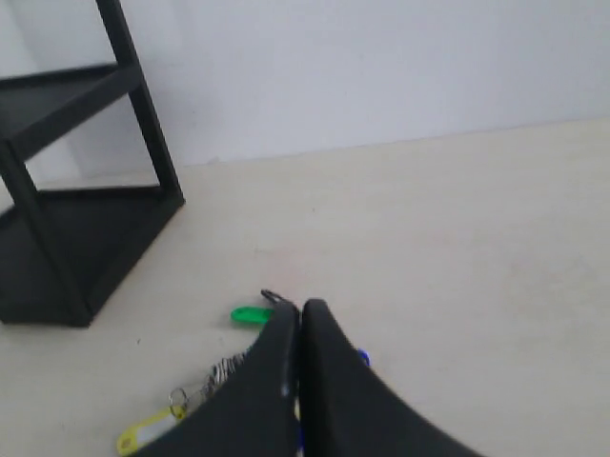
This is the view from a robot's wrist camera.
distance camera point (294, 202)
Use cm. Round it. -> Roughly 59 cm.
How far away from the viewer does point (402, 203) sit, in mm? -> Close to 542 mm.
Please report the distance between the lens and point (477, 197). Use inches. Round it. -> About 21 in.
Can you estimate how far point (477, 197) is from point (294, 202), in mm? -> It's about 213 mm.
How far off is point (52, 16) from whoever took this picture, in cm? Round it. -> Point (52, 16) sits about 62 cm away.
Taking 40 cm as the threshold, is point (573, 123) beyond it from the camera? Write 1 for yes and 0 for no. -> 1
